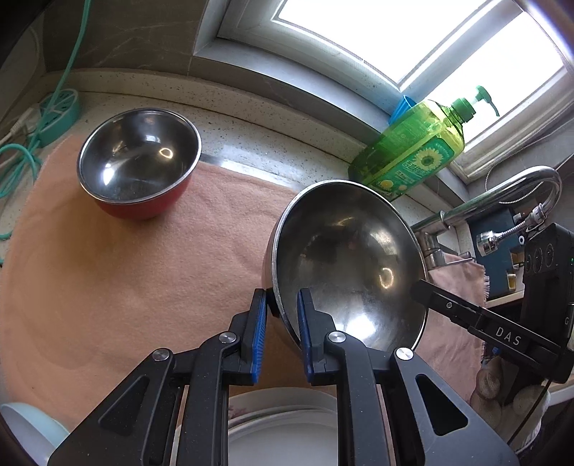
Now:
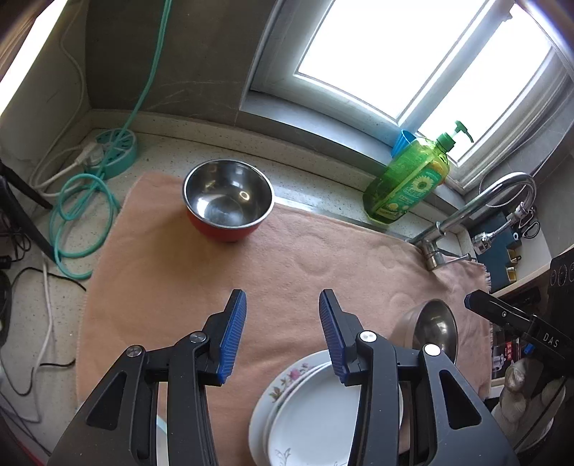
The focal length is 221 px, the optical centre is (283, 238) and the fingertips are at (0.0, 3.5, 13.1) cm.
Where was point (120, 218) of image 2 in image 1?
[32, 193]
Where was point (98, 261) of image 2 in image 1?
[10, 246]
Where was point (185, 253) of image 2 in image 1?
[88, 236]
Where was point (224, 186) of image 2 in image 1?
[139, 144]
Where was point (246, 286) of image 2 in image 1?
[157, 286]
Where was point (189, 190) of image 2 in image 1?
[90, 155]
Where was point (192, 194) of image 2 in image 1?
[98, 159]
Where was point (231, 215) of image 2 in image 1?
[149, 182]
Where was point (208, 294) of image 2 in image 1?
[108, 294]
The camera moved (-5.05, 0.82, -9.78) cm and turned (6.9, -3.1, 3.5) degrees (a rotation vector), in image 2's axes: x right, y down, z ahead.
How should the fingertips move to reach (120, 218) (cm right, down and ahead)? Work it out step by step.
In image 1: (32, 193)
Lens distortion: too large to triangulate
Depth ≈ 22.6 cm
Right of the camera ≈ -20.9 cm
Down from the camera ≈ -2.5 cm
From the fingertips = (right, down, depth) − fingertips = (-20.9, -2.5, 22.6) − (0.0, 3.5, 13.1) = (-20.9, -6.0, 9.5) cm
Between the fingers? no
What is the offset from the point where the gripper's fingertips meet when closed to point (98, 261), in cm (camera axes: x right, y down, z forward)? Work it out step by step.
In image 1: (10, 246)
Lens distortion: too large to triangulate
Depth ≈ 19.4 cm
Right of the camera ≈ -22.0 cm
Down from the camera ≈ 2.8 cm
From the fingertips = (right, down, depth) − fingertips = (-22.0, 2.8, 19.4) − (0.0, 3.5, 13.1) = (-22.0, -0.7, 6.3) cm
Between the fingers? no
